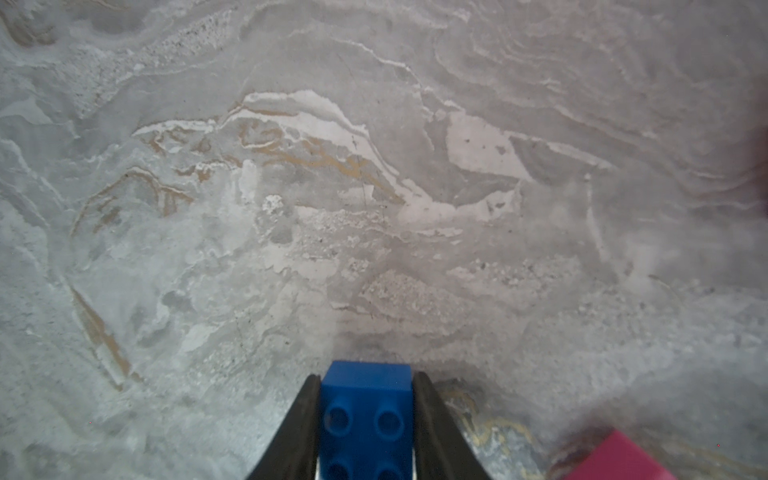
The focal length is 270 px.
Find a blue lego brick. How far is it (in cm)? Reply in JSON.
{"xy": [366, 392], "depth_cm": 8.1}
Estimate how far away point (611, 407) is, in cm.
9.8
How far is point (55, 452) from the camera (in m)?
0.128
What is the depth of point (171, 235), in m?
0.125
